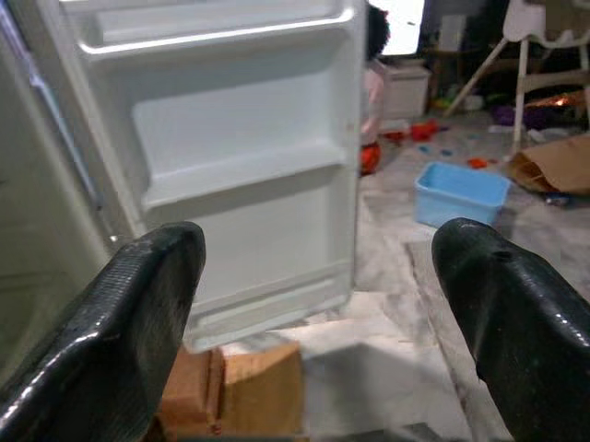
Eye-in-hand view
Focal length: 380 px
Of the spot at pixel (331, 399) and the spot at pixel (311, 87), which is a longer way from the camera?
spot at pixel (331, 399)
Can you tell how far the spot at pixel (252, 355) is from the camera (centimeters)?
101.7
Camera-to-spot at pixel (244, 295) range (centimeters)?
64.2
Distance, the spot at pixel (406, 360) to the spot at pixel (235, 171) (centimeters)?
75.7
How far back from the lens is the spot at pixel (406, 360) (centimeters)?
100.2
